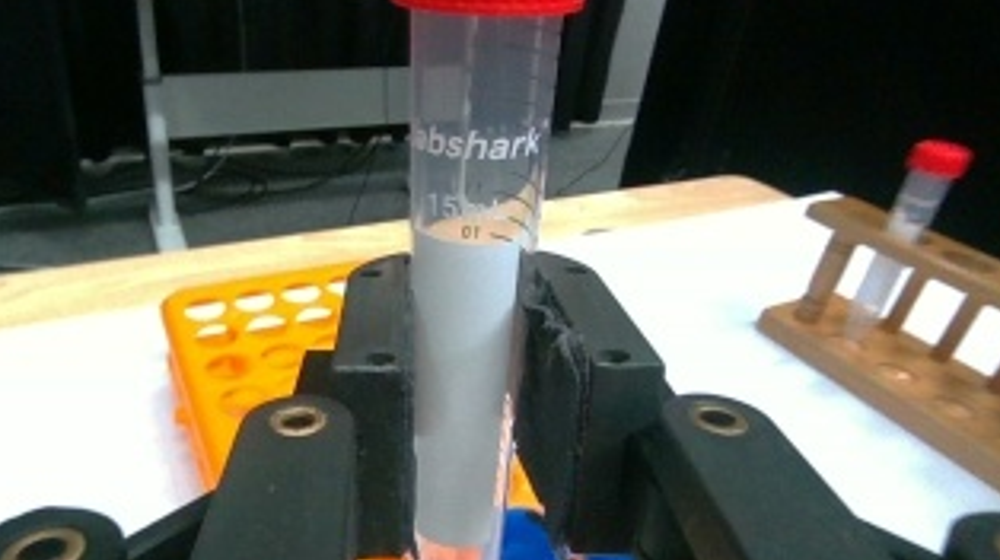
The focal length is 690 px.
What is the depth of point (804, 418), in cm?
35.2
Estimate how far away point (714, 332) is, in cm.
41.5
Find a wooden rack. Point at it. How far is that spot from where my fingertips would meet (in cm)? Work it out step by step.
Where the fingertips would meet: at (460, 336), depth ~ 11.4 cm
Wooden rack: at (950, 402), depth ~ 35.0 cm
Forward = object depth - fingertip depth = 35.0 - 11.4 = 23.6 cm
Right of the fingertips ~ 27.1 cm
Down from the fingertips ~ 5.0 cm
Straight-line distance = sqrt(forward**2 + right**2 + down**2) = sqrt(23.6**2 + 27.1**2 + 5.0**2) = 36.3 cm
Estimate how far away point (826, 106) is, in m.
1.14
